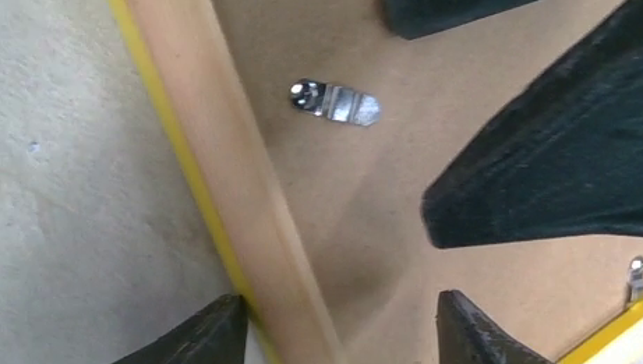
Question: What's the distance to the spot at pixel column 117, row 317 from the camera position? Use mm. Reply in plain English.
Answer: The image puts the spot at pixel column 117, row 317 at a depth of 140 mm.

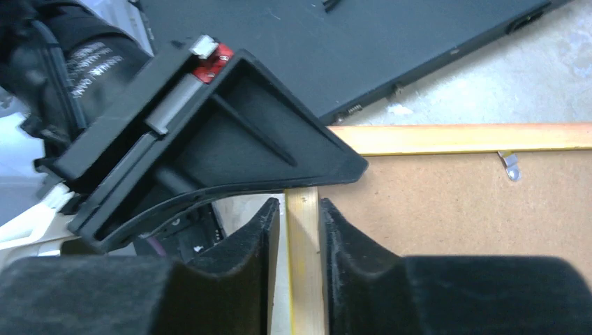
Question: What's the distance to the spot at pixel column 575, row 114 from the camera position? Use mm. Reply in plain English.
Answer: The image puts the spot at pixel column 575, row 114 at a depth of 284 mm.

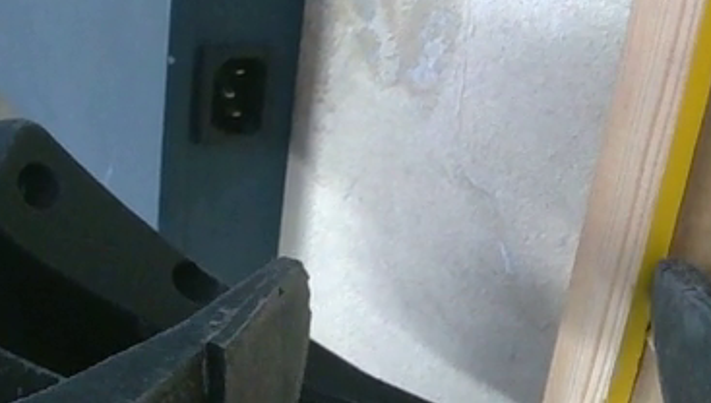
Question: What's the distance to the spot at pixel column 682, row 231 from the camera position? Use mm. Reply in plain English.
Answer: The image puts the spot at pixel column 682, row 231 at a depth of 145 mm.

